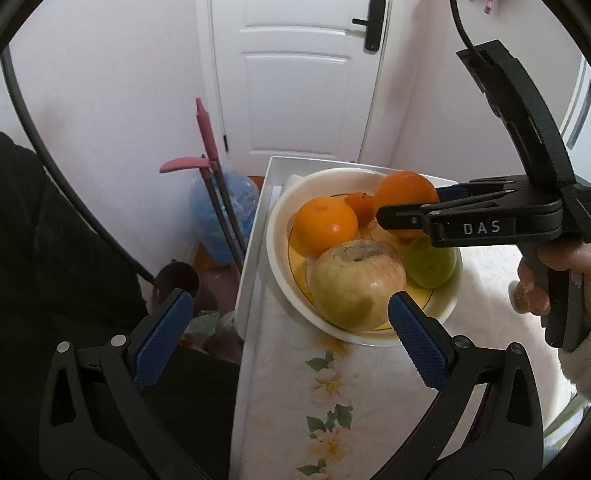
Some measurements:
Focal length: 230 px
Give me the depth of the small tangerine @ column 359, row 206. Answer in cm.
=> Roughly 22.7 centimetres
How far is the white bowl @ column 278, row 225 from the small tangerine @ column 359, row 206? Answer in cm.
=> Roughly 8.4 centimetres
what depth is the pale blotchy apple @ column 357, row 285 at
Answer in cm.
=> Roughly 13.8 centimetres
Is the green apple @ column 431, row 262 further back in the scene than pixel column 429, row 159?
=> No
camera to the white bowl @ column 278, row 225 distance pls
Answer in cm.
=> Roughly 21.0 centimetres
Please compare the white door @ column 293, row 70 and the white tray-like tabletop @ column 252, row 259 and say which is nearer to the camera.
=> The white tray-like tabletop
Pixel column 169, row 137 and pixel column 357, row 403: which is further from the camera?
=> Pixel column 169, row 137
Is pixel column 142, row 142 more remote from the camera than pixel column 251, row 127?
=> No
